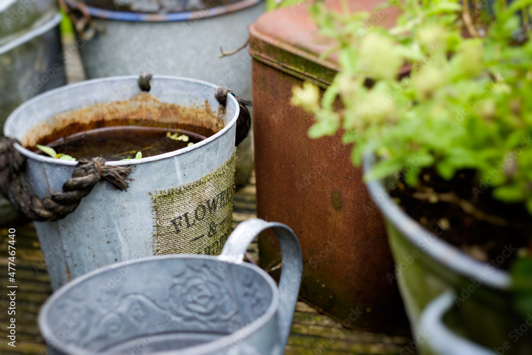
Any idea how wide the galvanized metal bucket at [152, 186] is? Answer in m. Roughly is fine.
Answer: approx. 0.18 m
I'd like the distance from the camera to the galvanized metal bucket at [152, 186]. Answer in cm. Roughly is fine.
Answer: approx. 60 cm
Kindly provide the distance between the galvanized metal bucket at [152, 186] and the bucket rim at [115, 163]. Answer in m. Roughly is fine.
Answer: approx. 0.04 m
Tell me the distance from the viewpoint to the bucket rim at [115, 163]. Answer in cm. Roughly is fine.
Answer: approx. 59 cm
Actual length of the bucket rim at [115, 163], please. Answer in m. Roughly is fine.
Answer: approx. 0.20 m
